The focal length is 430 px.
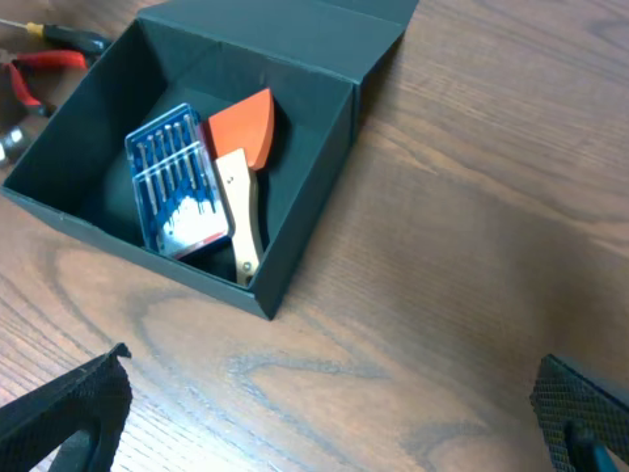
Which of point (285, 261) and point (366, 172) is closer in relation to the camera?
point (285, 261)

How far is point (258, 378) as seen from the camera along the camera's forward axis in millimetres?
317

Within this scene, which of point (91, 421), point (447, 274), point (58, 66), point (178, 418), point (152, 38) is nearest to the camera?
point (91, 421)

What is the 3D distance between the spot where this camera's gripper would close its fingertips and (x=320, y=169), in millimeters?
236

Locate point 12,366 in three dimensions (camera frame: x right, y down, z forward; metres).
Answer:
(-0.226, 0.098, 0.324)

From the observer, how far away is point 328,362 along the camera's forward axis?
32.0cm

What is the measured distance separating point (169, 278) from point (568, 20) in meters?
0.497

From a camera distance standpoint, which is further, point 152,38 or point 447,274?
point 152,38

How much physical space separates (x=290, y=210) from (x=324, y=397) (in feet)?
0.459

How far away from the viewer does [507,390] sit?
0.309 meters

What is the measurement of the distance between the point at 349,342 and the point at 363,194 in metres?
0.129

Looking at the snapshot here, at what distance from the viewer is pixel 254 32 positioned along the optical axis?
366 mm

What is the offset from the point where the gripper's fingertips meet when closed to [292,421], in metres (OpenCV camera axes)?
(-0.018, 0.098, 0.209)

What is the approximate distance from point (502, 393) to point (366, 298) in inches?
4.79

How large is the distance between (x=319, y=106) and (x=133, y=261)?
201 mm

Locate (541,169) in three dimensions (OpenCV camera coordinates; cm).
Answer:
(20.9, -6.1, 38.3)

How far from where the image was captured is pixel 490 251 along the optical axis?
0.352 m

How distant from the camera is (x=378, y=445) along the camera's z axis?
29.7 cm

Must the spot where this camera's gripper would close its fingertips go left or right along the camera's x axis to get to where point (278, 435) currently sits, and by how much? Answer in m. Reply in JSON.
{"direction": "left", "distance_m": 0.028}

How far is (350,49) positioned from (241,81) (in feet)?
0.330

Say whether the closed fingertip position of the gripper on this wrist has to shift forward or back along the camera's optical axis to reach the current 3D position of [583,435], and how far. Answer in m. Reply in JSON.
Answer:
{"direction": "back", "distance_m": 0.019}

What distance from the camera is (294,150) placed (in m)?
0.392

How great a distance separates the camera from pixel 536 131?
1.311 ft

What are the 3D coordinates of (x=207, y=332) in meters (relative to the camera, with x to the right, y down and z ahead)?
(-0.082, 0.074, 0.331)

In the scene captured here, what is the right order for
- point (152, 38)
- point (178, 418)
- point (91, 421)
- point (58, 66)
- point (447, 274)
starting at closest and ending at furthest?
point (91, 421), point (178, 418), point (447, 274), point (152, 38), point (58, 66)

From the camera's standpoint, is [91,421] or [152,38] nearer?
[91,421]

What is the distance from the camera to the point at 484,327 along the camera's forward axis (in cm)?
32.7
